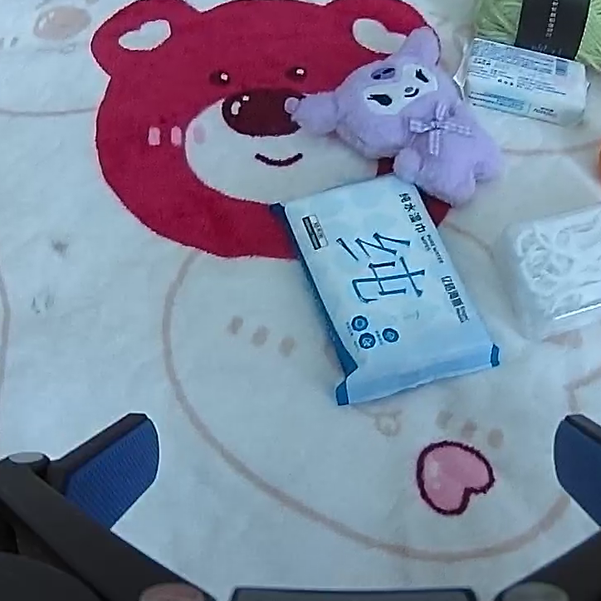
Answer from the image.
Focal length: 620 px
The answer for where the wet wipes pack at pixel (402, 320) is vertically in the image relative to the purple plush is down.
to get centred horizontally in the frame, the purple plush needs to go left.
